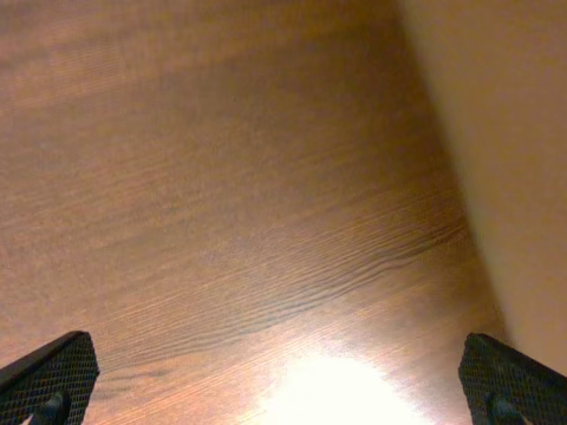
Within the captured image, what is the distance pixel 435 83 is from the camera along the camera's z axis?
0.454m

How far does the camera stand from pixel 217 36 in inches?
15.45

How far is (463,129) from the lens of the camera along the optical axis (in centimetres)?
45.0

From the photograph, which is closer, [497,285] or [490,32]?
[490,32]

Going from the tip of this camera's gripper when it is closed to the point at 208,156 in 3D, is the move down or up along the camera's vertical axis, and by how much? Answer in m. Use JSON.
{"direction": "up", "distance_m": 0.091}

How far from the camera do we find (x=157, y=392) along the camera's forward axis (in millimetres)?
356

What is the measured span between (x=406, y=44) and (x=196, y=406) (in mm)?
455

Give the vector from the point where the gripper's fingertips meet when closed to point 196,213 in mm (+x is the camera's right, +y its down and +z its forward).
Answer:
(-83, -34, 280)

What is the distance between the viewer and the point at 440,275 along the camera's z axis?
0.443 metres

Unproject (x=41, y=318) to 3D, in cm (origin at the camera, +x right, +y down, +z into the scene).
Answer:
(-21.5, 9.4, 33.4)

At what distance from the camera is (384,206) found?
1.411ft

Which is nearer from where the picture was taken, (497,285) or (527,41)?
(527,41)

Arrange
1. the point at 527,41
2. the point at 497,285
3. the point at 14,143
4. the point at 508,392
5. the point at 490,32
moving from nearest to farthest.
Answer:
the point at 508,392
the point at 14,143
the point at 527,41
the point at 490,32
the point at 497,285

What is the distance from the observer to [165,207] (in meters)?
0.368

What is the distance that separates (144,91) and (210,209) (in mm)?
132

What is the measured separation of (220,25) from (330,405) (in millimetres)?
412

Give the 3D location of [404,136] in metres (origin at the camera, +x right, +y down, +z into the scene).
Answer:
(0.139, -0.088, 0.443)

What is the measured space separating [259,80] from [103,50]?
0.506 ft

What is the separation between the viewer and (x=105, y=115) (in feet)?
1.176

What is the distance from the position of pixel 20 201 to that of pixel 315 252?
0.930ft

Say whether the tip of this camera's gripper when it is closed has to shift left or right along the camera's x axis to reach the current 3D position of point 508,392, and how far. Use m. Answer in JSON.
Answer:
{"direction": "right", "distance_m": 0.048}

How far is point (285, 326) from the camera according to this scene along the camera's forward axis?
0.392 meters

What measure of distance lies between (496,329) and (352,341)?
0.612 ft

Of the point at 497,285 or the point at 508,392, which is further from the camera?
the point at 497,285

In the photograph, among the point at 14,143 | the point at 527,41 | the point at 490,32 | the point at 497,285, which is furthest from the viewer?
the point at 497,285

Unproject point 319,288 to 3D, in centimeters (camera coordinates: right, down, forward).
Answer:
(3.8, 8.0, 40.4)

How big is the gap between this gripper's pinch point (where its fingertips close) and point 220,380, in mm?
311
